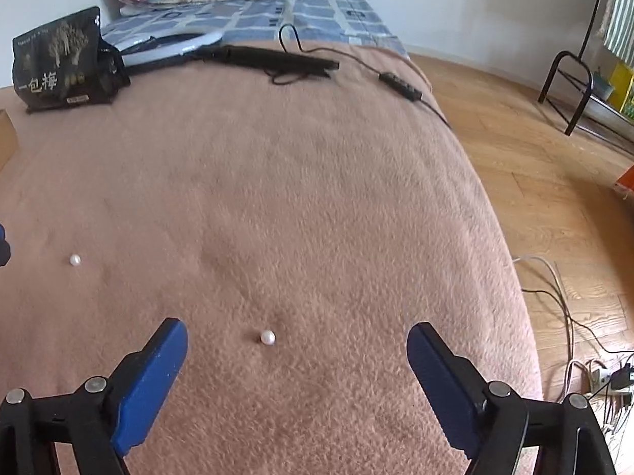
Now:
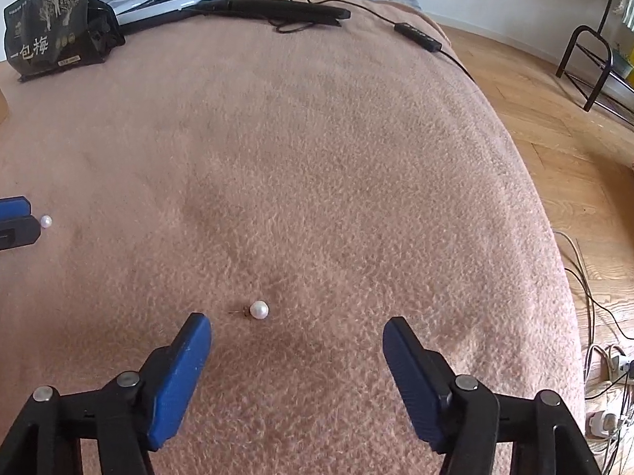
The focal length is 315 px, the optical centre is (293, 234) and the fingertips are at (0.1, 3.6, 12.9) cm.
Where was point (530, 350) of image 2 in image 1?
[486, 365]
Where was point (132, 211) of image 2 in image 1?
[156, 256]
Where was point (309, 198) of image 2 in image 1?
[304, 248]
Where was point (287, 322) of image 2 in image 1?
[289, 346]
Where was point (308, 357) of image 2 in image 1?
[306, 372]
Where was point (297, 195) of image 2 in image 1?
[295, 245]
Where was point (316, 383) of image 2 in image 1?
[313, 392]
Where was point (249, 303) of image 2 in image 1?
[259, 332]
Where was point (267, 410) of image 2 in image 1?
[276, 412]
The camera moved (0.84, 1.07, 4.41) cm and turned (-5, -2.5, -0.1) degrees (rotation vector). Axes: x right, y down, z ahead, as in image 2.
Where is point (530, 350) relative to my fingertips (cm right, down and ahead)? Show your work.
In image 1: (486, 365)
Lens distortion: too large to triangulate
Depth ≈ 12.6 cm
Right of the camera ≈ 12.9 cm
Down from the camera ≈ 6.3 cm
From the fingertips = (right, down, depth) − fingertips = (12.9, 6.3, 12.6) − (0.1, 3.6, 12.9) = (12.8, 2.7, -0.3) cm
Is that point where the fingertips would close? no
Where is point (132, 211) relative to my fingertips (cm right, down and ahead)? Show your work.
In image 1: (156, 256)
Lens distortion: too large to triangulate
Depth ≈ 17.6 cm
Right of the camera ≈ -10.0 cm
Down from the camera ≈ -1.4 cm
From the fingertips = (right, down, depth) − fingertips = (-10.0, -1.4, 17.6) − (0.1, 3.6, 12.9) = (-10.1, -5.0, 4.7) cm
Is that point where the fingertips would close? no
